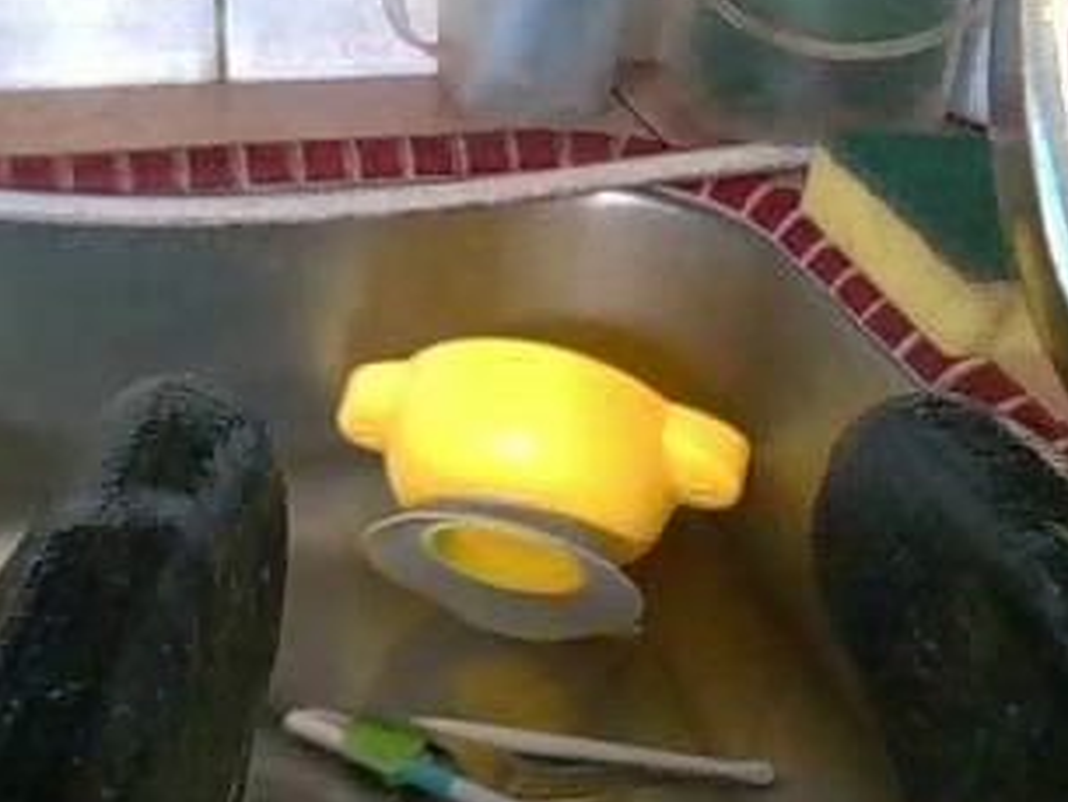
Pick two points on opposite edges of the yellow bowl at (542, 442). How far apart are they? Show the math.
Real size ~ 13.9 cm
Edges: (343, 391), (737, 493)
Apparent size = sqrt((737 - 343)**2 + (493 - 391)**2) = 407 px
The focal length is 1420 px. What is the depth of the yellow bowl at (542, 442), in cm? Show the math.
Distance from the camera = focal length * real size / apparent size = 1420 * 13.9 / 407 = 48.5 cm
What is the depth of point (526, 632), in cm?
50.0
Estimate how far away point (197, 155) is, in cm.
47.5
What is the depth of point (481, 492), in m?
0.46
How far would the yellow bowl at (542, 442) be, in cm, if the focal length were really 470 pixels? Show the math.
Distance from the camera = focal length * real size / apparent size = 470 * 13.9 / 407 = 16.1 cm
